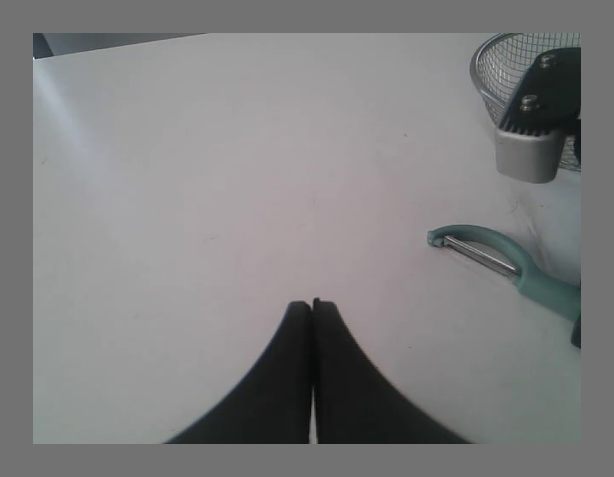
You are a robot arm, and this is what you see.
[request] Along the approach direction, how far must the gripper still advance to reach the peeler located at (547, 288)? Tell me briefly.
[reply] About 4.6 inches along the axis.
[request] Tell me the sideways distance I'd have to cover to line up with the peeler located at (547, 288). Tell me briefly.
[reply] Best guess: 5.5 inches right.
